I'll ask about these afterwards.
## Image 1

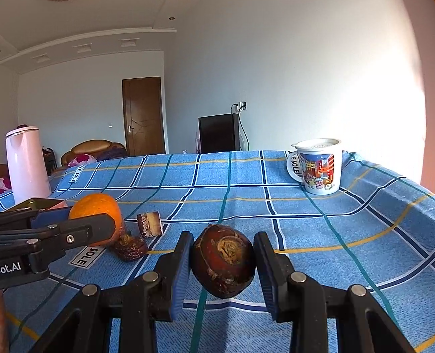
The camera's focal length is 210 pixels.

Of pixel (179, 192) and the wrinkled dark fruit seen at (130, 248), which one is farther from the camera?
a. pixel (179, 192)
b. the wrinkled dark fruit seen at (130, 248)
a.
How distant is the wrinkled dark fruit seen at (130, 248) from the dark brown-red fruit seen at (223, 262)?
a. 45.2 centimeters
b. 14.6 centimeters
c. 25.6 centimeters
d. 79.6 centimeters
b.
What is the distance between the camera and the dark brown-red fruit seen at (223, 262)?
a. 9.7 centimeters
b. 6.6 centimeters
a.
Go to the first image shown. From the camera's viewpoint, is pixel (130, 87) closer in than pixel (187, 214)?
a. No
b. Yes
a.
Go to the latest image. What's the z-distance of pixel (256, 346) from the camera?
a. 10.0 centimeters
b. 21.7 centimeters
a.
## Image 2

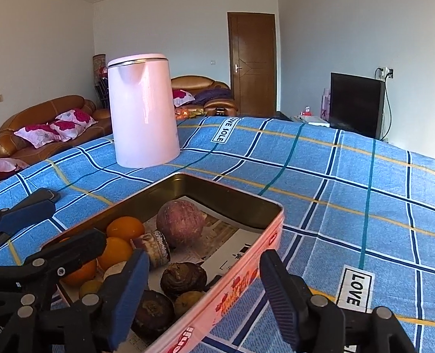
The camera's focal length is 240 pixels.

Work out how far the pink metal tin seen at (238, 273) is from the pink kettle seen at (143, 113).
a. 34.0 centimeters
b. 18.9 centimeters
a.
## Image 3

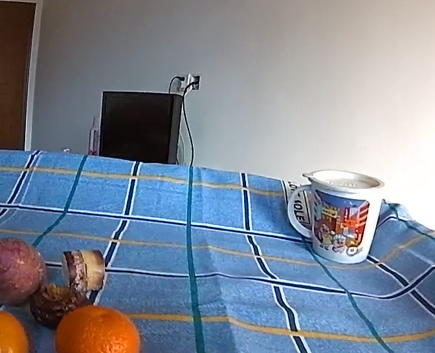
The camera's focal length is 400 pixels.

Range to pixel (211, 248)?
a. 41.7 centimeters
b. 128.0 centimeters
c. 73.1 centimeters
a.
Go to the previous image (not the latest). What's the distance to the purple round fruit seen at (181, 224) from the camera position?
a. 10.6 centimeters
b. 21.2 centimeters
b.
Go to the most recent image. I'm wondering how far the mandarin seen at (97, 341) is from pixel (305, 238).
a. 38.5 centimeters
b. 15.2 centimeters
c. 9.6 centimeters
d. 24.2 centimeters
a.
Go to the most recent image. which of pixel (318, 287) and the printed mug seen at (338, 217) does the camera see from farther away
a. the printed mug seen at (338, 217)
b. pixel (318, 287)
a.
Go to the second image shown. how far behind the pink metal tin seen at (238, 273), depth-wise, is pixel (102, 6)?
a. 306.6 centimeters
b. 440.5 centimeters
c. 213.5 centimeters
a.
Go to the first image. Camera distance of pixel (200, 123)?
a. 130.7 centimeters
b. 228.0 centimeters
b.
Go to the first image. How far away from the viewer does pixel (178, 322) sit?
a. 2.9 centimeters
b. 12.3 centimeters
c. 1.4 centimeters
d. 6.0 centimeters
b.
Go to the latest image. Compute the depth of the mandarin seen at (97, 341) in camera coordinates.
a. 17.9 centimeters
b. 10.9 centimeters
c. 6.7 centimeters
a.
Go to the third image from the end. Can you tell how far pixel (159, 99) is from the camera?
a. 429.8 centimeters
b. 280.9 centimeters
a.
